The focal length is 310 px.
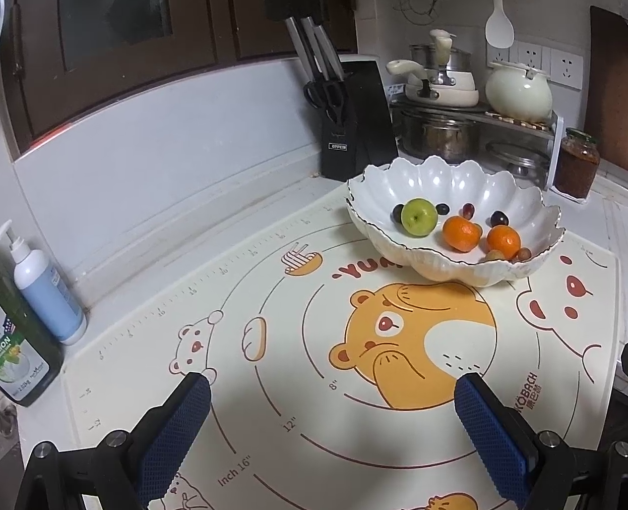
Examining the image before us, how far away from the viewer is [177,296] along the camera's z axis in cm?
36.2

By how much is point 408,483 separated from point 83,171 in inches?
19.82

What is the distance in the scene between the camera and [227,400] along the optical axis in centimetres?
23.8

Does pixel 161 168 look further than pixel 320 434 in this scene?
Yes

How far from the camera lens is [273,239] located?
0.439 m

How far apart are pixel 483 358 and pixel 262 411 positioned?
20.2cm

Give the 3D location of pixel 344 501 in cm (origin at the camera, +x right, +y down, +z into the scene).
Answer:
(1.8, 16.8, 15.8)

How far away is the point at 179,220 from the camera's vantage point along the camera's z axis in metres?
0.453

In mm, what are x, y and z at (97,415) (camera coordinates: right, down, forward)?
(-231, 156, 225)

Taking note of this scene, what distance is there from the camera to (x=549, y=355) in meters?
0.219

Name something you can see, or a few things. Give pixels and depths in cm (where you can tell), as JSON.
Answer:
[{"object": "cartoon bear mat", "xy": [285, 448], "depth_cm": 19.7}, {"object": "pot rack", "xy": [504, 120], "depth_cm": 49.6}, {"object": "pump bottle", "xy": [45, 290]}, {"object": "green apple", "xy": [418, 216], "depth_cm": 36.3}, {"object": "sauce jar", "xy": [579, 161], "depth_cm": 42.8}, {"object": "white scalloped bowl", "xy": [485, 191], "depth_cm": 42.7}]

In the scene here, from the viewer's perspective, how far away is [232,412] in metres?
0.228

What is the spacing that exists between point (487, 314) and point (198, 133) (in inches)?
18.65

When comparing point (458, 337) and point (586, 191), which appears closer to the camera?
point (458, 337)

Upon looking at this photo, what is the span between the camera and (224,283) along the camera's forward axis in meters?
0.370

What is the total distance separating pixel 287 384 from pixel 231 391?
2.05 inches

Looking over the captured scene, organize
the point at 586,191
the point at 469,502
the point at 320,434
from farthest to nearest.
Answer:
the point at 586,191, the point at 320,434, the point at 469,502

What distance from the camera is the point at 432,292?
12.34 inches
